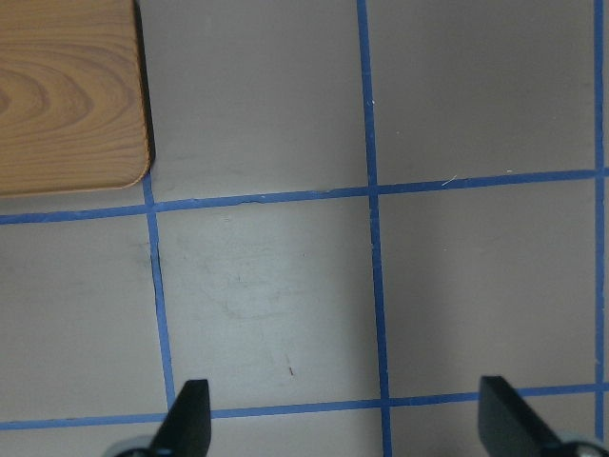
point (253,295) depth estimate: 48.6 centimeters
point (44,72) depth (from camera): 46.1 centimeters
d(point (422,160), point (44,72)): 41.0 centimeters
